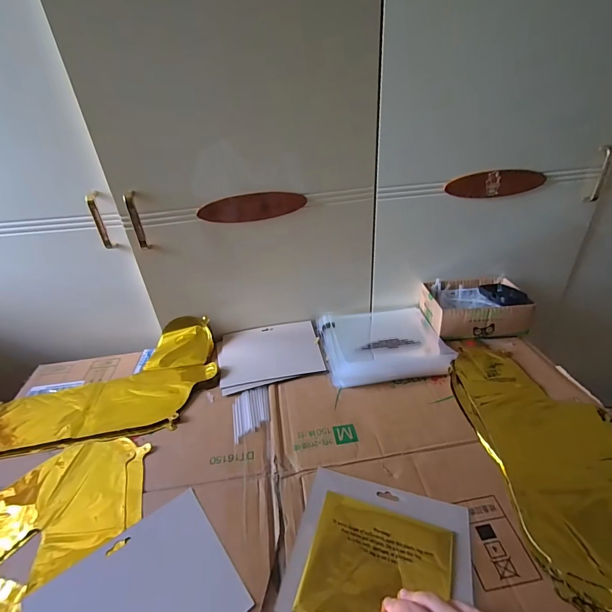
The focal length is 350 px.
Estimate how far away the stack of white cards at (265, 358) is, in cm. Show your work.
Edge pixels: (218, 365), (317, 341)
Physical size ≈ 20.4 cm
Size in the image = √((317 - 218)² + (365 - 341)²) = 102 px
Distance = focal length × physical size / size in the image = 350 × 20.4 / 102 = 70.0 cm
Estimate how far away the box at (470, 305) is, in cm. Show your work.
Edge pixels: (419, 308), (535, 305)
Physical size ≈ 24.3 cm
Size in the image = √((535 - 419)² + (308 - 305)²) = 116 px
Distance = focal length × physical size / size in the image = 350 × 24.3 / 116 = 73.3 cm
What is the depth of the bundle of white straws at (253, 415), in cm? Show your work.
Edge pixels: (266, 386), (235, 443)
Physical size ≈ 10.7 cm
Size in the image = √((266 - 235)² + (443 - 386)²) = 65 px
Distance = focal length × physical size / size in the image = 350 × 10.7 / 65 = 57.6 cm
